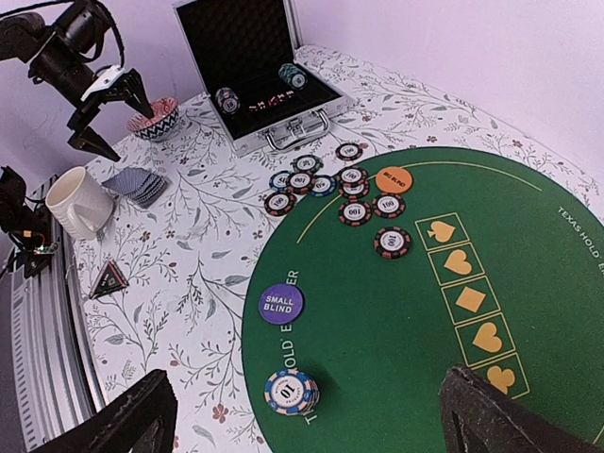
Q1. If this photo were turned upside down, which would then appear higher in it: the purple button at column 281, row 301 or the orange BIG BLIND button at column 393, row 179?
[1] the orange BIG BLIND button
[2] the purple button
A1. 2

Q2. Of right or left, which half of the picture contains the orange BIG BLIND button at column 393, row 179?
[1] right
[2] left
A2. 1

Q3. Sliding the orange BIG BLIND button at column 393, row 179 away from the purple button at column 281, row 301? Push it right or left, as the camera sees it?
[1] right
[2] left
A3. 1

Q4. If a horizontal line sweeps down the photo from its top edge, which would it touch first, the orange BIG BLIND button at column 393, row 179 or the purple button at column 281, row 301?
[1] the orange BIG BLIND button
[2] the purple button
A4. 1

